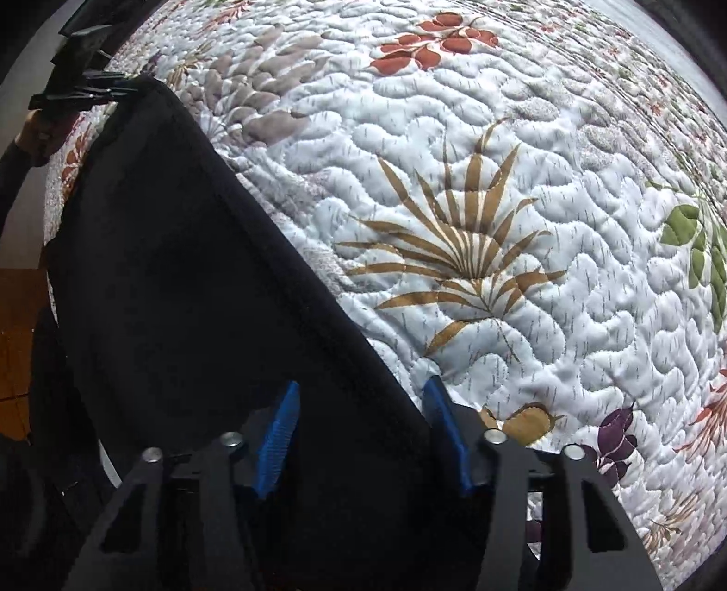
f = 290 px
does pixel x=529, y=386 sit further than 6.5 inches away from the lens no
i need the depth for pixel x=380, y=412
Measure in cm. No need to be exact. 11 centimetres
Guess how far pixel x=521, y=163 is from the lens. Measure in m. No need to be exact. 0.11 metres
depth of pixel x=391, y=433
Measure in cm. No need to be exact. 11 centimetres
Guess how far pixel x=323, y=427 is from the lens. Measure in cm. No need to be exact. 12 centimetres
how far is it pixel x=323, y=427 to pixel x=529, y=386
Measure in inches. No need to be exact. 4 inches
